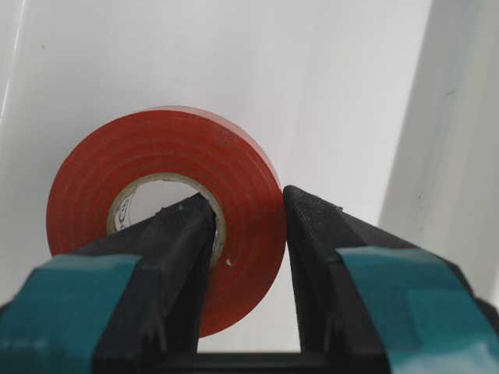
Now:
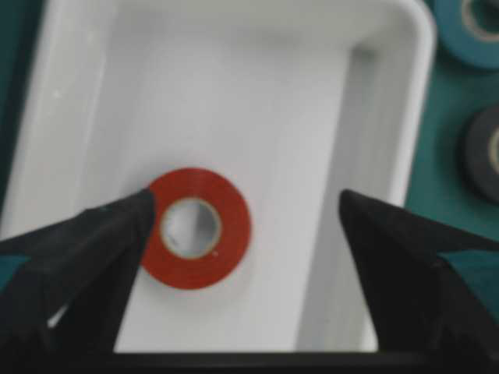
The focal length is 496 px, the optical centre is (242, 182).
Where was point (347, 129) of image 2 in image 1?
[441, 50]
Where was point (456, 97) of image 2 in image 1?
out of view
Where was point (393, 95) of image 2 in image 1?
out of view
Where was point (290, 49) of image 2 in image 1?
out of view
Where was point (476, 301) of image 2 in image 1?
on the gripper
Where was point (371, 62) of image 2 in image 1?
out of view
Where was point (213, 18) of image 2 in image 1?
out of view
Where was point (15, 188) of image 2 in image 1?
out of view
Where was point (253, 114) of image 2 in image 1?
[290, 20]
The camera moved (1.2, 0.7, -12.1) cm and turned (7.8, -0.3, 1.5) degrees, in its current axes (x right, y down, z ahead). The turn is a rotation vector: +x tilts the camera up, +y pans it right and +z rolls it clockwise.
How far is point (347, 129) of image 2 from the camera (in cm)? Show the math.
Same point in image 1: (441, 50)
Lens distortion: small
Without the rotation = (441, 50) rotated by (-7.8, 0.3, -1.5) degrees = (436, 115)
Disparity in x = 436 - 347 = 89 px
Pixels from centre = 436 - 242 = 194 px
Depth = (focal length * move right - pixels from centre * move ahead) / disparity = (496 * 1.2 - 194 * (-12.1)) / 89 = (595.2 - (-2347.4)) / 89 = 2942.6 / 89 = 33.1 cm
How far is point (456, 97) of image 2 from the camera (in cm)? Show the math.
Same point in image 1: out of view, so can't triangulate
Depth by eye ~ 32.5 cm
